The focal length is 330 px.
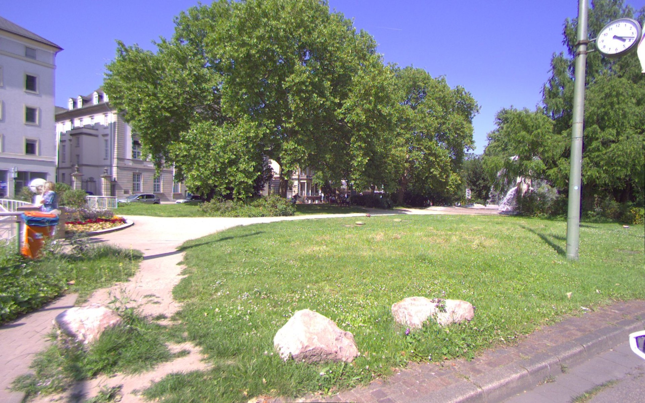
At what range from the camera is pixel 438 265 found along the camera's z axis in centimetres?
602

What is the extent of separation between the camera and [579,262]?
277 inches

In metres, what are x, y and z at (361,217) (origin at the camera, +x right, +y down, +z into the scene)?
(2.20, 0.77, 19.99)

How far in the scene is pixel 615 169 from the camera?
22120 millimetres

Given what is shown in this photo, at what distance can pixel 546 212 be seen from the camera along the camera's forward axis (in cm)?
2644

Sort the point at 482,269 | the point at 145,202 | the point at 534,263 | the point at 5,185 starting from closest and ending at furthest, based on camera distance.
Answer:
the point at 482,269
the point at 534,263
the point at 145,202
the point at 5,185

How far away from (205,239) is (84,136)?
5314 cm

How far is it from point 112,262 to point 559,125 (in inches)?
1308

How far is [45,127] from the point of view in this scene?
40981 millimetres

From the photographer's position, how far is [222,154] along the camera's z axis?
74.3 ft

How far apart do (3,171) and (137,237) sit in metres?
42.2

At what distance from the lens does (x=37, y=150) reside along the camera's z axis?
133 feet

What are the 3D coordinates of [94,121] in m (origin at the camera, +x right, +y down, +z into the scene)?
(-35.54, -12.24, 51.07)

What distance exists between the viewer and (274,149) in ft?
95.9

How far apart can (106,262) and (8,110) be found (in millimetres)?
47201

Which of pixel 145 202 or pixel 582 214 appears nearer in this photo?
pixel 582 214

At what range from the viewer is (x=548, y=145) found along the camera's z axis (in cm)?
2342

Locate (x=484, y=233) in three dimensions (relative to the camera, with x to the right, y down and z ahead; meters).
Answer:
(4.64, 0.84, 9.64)

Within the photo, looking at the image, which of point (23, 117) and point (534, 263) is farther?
point (23, 117)

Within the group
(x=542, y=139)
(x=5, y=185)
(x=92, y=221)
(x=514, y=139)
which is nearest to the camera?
(x=92, y=221)

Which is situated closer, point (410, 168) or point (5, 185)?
point (5, 185)

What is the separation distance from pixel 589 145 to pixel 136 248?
25.5 meters

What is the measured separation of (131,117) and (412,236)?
2753 centimetres
